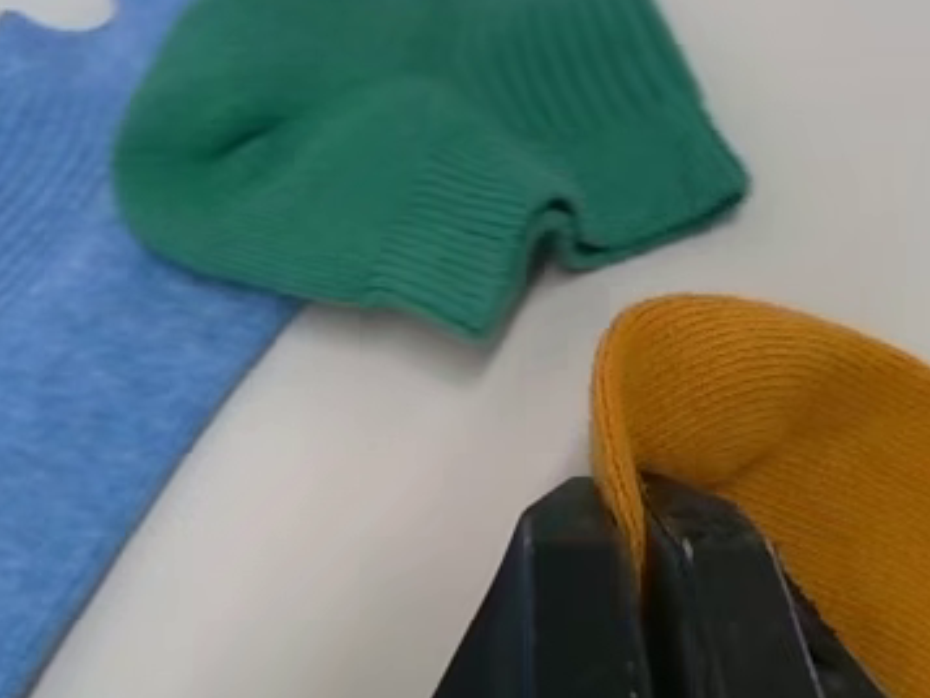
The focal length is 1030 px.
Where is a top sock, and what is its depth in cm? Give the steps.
Position in the image: (425, 79)
Opposite edges: (160, 61), (683, 61)
Size in pixels = 683 - 160 = 523 px
Real size ≈ 8.7 cm
Distance = focal length · real size / size in pixels = 1030 · 8.7 / 523 = 17.1 cm
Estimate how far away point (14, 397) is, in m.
0.15
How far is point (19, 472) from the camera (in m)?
0.14
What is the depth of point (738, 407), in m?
0.10
